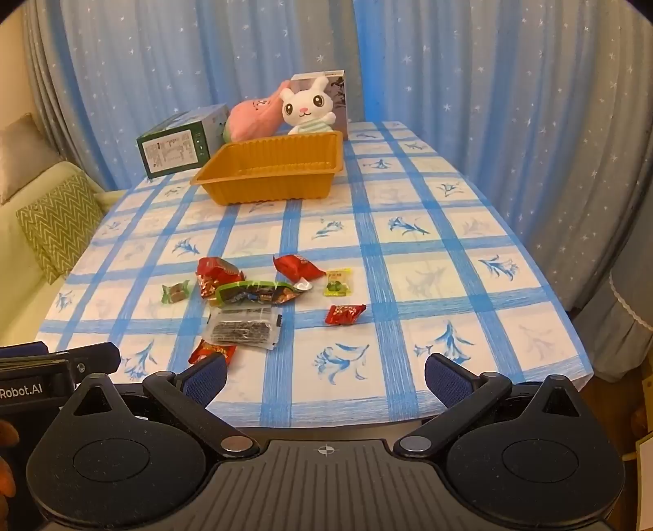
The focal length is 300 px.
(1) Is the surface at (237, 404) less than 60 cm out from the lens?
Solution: Yes
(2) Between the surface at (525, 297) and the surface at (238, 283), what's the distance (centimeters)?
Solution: About 35.4 cm
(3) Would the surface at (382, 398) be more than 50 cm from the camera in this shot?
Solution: No
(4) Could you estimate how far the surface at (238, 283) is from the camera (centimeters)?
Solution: About 34.4 cm
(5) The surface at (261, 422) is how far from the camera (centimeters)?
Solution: About 25.8 cm
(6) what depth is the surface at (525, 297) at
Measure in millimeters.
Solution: About 328 mm
